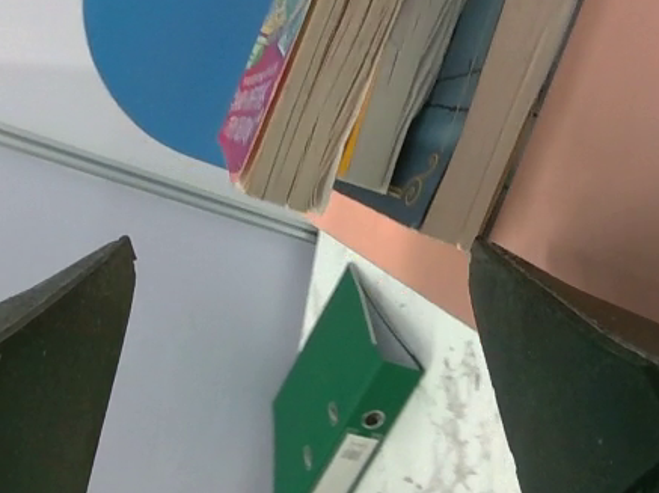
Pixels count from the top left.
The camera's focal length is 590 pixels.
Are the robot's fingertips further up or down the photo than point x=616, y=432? The robot's fingertips are further up in the photo.
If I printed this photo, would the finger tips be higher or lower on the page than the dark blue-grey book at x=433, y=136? The finger tips are lower in the photo.
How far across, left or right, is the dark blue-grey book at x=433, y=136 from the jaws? Something like 4.0 centimetres right.
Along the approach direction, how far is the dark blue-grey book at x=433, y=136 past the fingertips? 4.3 centimetres along the approach axis.
